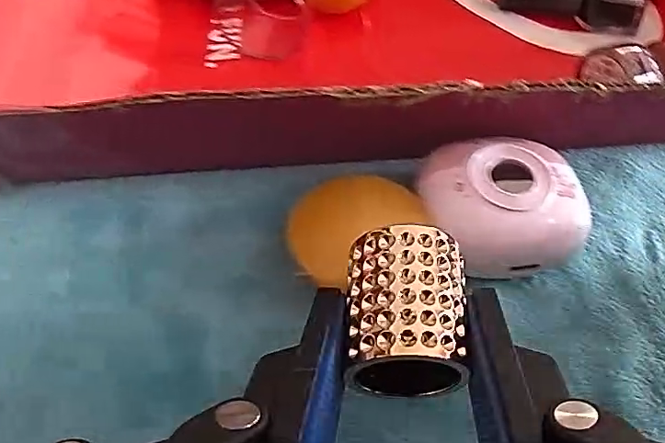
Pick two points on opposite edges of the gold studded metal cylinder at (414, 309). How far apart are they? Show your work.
True size ~ 2.4 cm
Opposite edges: (346, 311), (467, 308)
Apparent size = sqrt((467 - 346)**2 + (311 - 308)**2) = 121 px
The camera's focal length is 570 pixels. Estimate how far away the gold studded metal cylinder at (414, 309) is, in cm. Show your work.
Distance = focal length * true size / apparent size = 570 * 2.4 / 121 = 11.3 cm
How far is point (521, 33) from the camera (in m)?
0.26
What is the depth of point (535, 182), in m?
0.16
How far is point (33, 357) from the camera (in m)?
0.12
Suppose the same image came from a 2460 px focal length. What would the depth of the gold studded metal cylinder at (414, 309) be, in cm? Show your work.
Distance = focal length * true size / apparent size = 2460 * 2.4 / 121 = 48.8 cm
